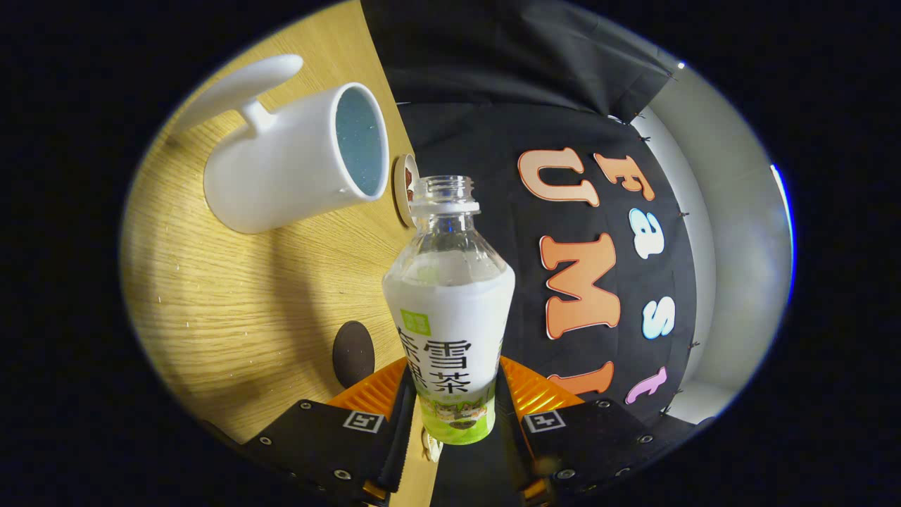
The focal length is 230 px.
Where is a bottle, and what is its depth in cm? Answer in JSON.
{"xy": [448, 282], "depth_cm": 8.0}
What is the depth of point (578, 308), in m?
0.63
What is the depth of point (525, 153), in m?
0.75
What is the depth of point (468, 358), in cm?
9.2
